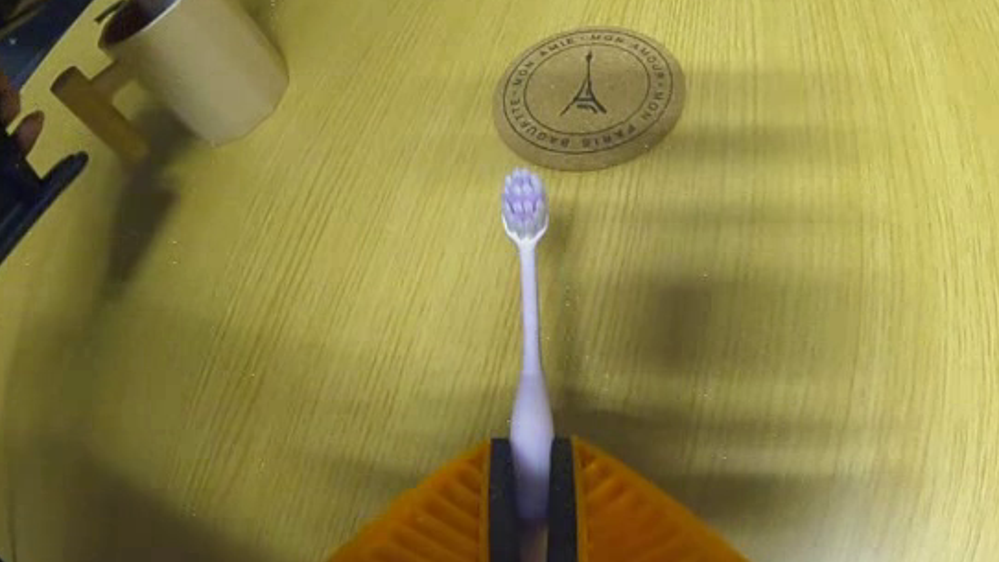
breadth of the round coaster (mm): 85
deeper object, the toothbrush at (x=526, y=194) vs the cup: cup
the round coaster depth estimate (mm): 262
